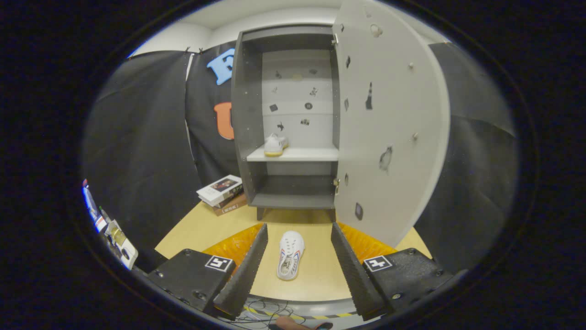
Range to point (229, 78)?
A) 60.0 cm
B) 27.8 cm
A) 60.0 cm
